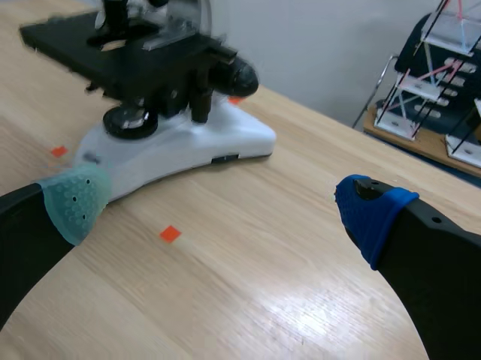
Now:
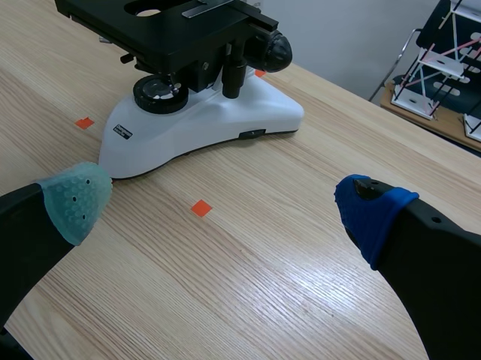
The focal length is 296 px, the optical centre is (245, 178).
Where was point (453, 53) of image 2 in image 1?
[429, 78]
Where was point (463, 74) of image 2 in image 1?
[440, 97]
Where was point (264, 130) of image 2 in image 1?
[237, 155]
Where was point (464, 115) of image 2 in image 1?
[445, 136]
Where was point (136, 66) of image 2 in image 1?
[103, 96]
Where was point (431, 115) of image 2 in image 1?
[412, 136]
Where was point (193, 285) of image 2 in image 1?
[157, 314]
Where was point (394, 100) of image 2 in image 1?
[376, 124]
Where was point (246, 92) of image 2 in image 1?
[217, 118]
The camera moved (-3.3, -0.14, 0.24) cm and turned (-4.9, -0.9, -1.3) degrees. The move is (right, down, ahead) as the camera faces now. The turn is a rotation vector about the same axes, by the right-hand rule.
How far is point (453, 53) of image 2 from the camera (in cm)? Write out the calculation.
In image 1: (429, 78)
Lens distortion: small
With the camera's turn undone = (429, 78) rotated by (4.9, 0.9, 1.3) degrees = (444, 52)
Parallax in x = 444 − 453 = -9 px, too small to triangulate
Estimated depth ≈ 112.1 cm
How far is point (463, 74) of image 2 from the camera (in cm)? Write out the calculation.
In image 1: (440, 97)
Lens distortion: small
With the camera's turn undone = (440, 97) rotated by (4.9, 0.9, 1.3) degrees = (454, 73)
Parallax in x = 454 − 463 = -9 px, too small to triangulate
Estimated depth ≈ 114.5 cm
